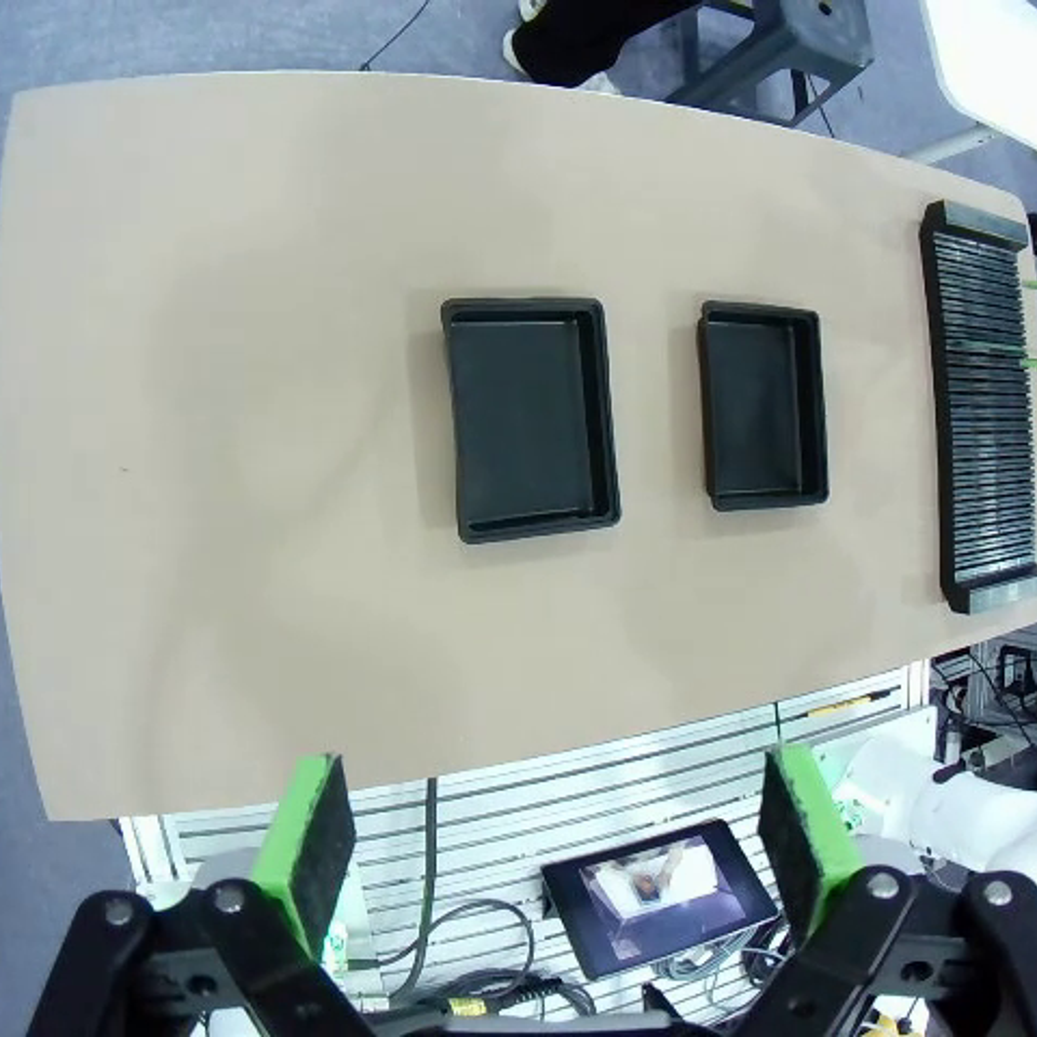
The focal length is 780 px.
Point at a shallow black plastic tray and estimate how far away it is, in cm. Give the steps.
Location: (528, 357)
Endpoints: (523, 299), (539, 534)
Apparent span = √((539 - 523)² + (534 - 299)²) = 236 px
Physical span ≈ 18.9 cm
Depth = focal length × physical span / apparent span = 780 × 18.9 / 236 = 62.5 cm
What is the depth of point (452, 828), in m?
0.785
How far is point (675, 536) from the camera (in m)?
0.699
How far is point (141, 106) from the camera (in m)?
0.495
